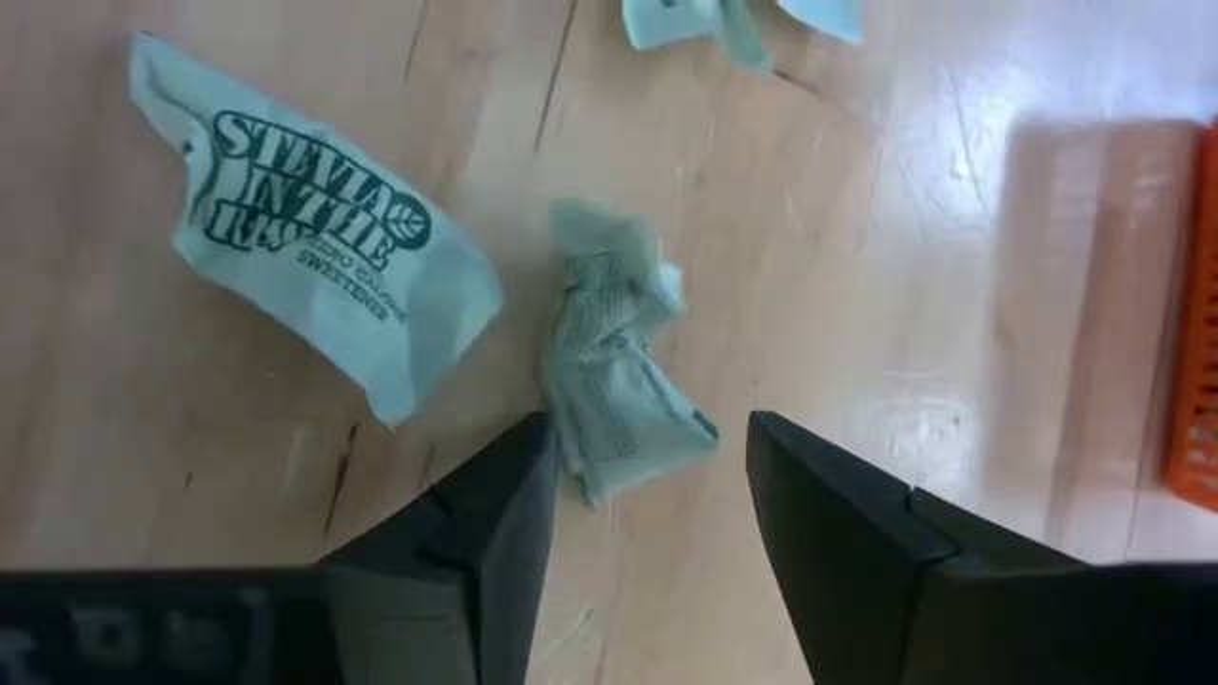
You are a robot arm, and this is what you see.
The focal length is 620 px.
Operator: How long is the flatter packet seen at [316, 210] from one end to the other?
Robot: 6 cm
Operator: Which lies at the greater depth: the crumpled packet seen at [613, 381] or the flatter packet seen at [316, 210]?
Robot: the crumpled packet
